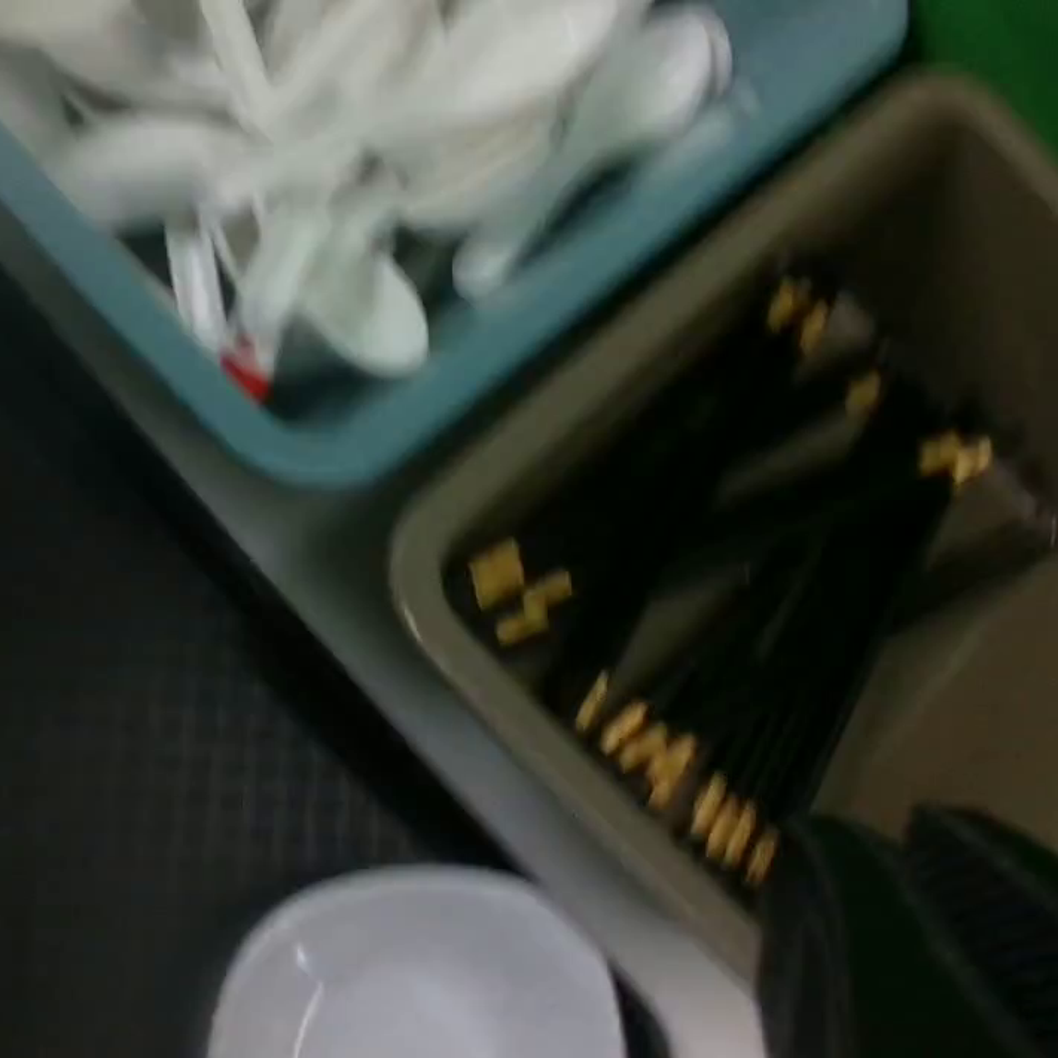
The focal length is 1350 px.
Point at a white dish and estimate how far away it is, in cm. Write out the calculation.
Location: (418, 969)
Opposite edges: (231, 969), (606, 969)
Span in pixels = 606 - 231 = 375 px
Physical span: about 11.2 cm
Depth = focal length * physical span / span in pixels = 1350 * 11.2 / 375 = 40.3 cm
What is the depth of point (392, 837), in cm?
42.3
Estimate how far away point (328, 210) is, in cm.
39.1
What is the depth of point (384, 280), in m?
0.394
